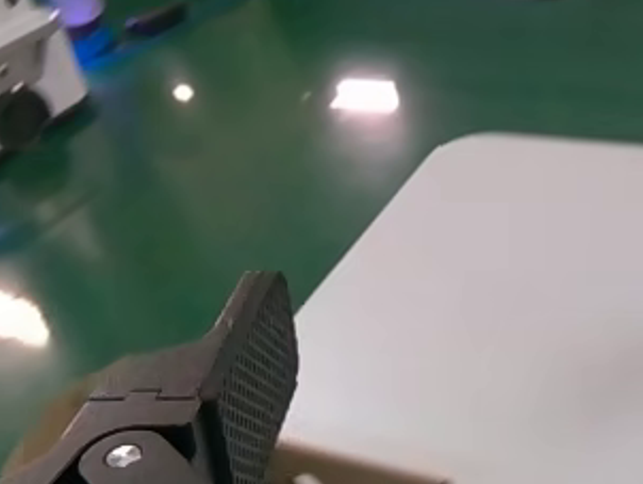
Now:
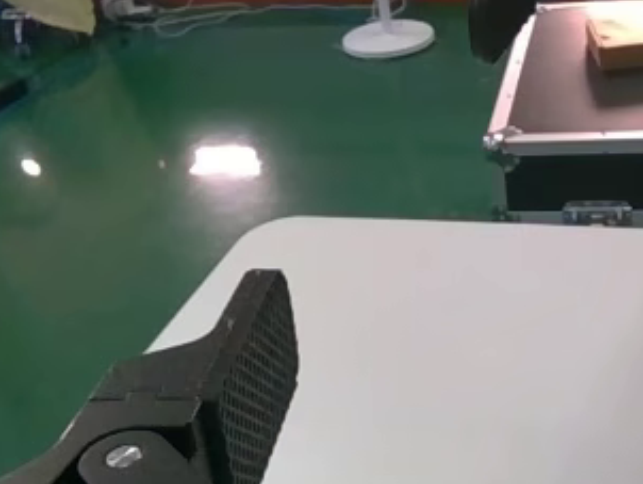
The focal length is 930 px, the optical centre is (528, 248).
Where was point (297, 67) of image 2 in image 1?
[446, 1]
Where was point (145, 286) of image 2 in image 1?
[296, 211]
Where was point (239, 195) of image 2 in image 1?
[388, 126]
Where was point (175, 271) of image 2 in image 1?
[326, 197]
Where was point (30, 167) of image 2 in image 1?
[183, 92]
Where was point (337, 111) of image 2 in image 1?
[485, 48]
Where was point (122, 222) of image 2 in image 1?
[274, 148]
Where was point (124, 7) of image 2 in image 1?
out of view
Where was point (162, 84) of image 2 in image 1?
[315, 14]
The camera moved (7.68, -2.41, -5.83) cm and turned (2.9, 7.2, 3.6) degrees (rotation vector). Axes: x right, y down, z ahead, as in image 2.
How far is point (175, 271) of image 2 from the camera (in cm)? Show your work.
Same point in image 1: (326, 197)
Lens distortion: small
Corrected for the turn = (326, 197) rotated by (-2.9, -7.2, -3.6) degrees = (198, 260)
Disparity in x = 198 − 175 = 23 px
Pixels from centre = 198 − 528 = -330 px
Depth = (focal length × move right − pixels from centre × move ahead) ÷ disparity = (930 × 7.68 − (-330) × (-5.83)) ÷ 23 = (7142.4 − 1923.9) ÷ 23 = 5218.5 ÷ 23 = 226.9 cm
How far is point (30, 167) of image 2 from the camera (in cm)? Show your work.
Same point in image 1: (183, 92)
Lens distortion: small
Corrected for the turn = (183, 92) rotated by (-2.9, -7.2, -3.6) degrees = (37, 159)
Disparity in y = 159 − 167 = -8 px, too small to triangulate
Depth by eye ≈ 270.2 cm
